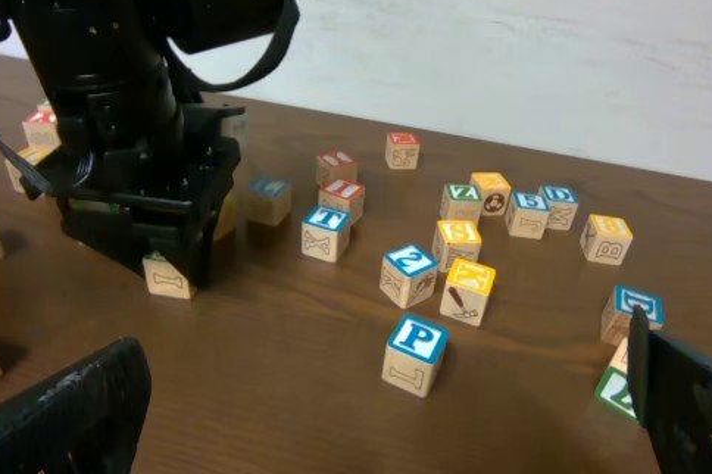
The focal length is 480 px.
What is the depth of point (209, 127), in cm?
29.8
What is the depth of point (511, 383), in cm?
29.5
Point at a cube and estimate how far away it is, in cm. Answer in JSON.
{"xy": [421, 336], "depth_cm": 27.8}
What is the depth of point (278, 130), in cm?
57.5
